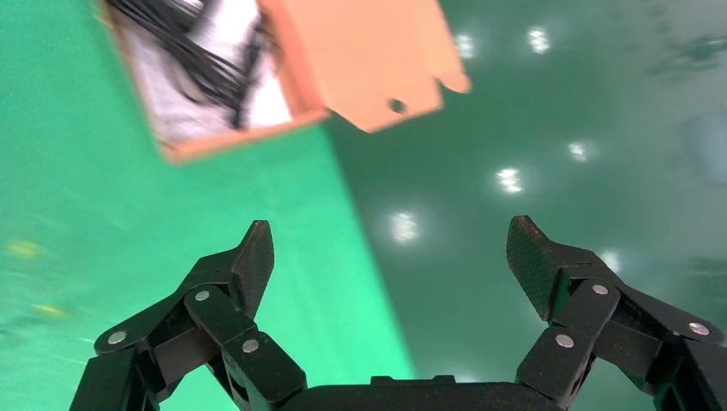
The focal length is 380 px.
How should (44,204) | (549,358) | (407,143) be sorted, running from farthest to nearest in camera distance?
(407,143), (44,204), (549,358)

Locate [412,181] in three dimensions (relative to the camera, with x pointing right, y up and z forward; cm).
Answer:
(6.8, 4.2, 54.8)

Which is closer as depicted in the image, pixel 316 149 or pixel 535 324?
pixel 316 149

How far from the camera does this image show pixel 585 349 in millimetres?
78

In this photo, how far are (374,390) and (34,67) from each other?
1.441ft

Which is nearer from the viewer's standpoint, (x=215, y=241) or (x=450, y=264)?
(x=215, y=241)

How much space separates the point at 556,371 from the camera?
0.239 feet

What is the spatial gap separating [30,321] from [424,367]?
42.7cm

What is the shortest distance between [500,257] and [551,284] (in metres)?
0.537

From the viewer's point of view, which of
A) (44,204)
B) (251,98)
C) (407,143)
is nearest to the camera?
(44,204)

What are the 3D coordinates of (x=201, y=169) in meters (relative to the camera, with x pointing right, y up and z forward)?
(-0.176, 0.043, 0.400)

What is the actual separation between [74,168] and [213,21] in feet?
0.713

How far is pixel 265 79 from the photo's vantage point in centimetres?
44.8

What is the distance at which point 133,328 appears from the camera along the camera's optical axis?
0.090 metres

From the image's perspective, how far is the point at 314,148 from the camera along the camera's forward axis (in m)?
0.473

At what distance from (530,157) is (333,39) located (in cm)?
45.1

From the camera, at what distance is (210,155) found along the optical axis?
0.407m

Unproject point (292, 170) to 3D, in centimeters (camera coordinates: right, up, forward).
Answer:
(-8.9, 4.7, 45.4)

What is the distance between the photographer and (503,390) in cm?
6.8

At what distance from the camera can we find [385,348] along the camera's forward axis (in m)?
0.479

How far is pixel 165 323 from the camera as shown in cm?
9.4

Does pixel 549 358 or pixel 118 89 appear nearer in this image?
pixel 549 358

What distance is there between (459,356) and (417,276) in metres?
0.134
